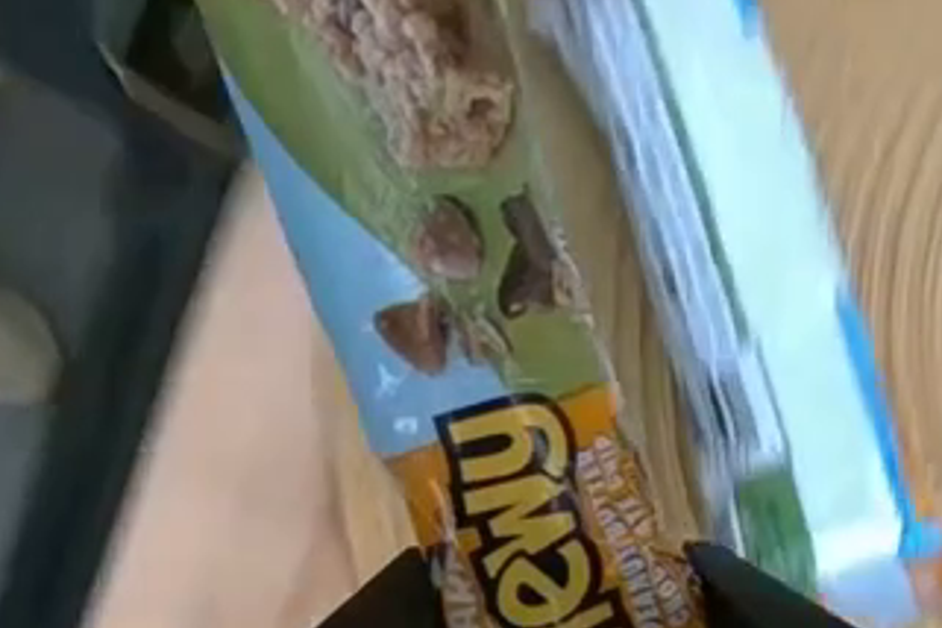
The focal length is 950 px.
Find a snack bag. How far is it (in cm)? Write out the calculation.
Location: (350, 7)
Opposite edges: (325, 327), (561, 245)
Apparent span = √((561 - 325)² + (327 - 245)²) = 250 px
Real span ≈ 2.4 cm
Distance from the camera = focal length · real span / apparent span = 950 · 2.4 / 250 = 9.1 cm
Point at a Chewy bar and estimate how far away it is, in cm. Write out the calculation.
Location: (650, 19)
Opposite edges: (658, 308), (838, 244)
Apparent span = √((838 - 658)² + (308 - 244)²) = 191 px
Real span ≈ 2.9 cm
Distance from the camera = focal length · real span / apparent span = 950 · 2.9 / 191 = 14.4 cm
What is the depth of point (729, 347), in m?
0.146
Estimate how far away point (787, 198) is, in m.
0.144
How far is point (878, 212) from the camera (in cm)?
17.3
